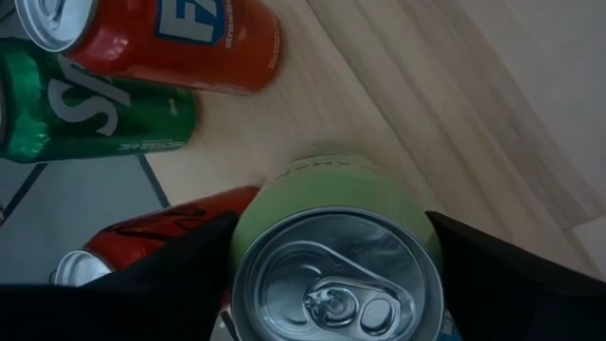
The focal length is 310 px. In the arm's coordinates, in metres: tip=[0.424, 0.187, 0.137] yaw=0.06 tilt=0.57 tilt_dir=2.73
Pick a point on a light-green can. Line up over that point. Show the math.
Light-green can: pixel (336, 276)
Where the gripper would land: (333, 227)
Offset right in the picture ~ 0.014 m
Offset up in the picture ~ -0.005 m
Picture right, in the arm's axes = (cos(yaw), sin(yaw)) = (cos(0.06), sin(0.06)) = (0.998, 0.060)
Picture up, in the arm's axes = (-sin(yaw), cos(yaw)) = (-0.060, 0.998)
Move = offset right * picture right + offset up * picture up = 0.014 * (0.998, 0.060) + (-0.005) * (-0.060, 0.998) = (0.014, -0.004) m
Goal = tip + move = (0.424, 0.187) + (0.014, -0.004) = (0.438, 0.183) m
Distance to move = sqrt(0.014**2 + (-0.004)**2) = 0.015 m
Lined up before the move (within 0.02 m)? 0.015 < 0.02, so yes
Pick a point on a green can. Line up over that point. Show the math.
Green can: pixel (105, 124)
Where the gripper would land: (333, 227)
Offset right in the picture ~ -0.144 m
Offset up in the picture ~ 0.041 m
Picture right, in the arm's axes = (cos(yaw), sin(yaw)) = (cos(0.06), sin(0.06)) = (0.998, 0.060)
Picture up, in the arm's axes = (-sin(yaw), cos(yaw)) = (-0.060, 0.998)
Move = offset right * picture right + offset up * picture up = -0.144 * (0.998, 0.060) + 0.041 * (-0.060, 0.998) = (-0.146, 0.032) m
Goal = tip + move = (0.424, 0.187) + (-0.146, 0.032) = (0.278, 0.219) m
Distance to move = sqrt((-0.146)**2 + 0.032**2) = 0.149 m
Lined up before the move (within 0.02 m)? 0.149 >= 0.02, so no
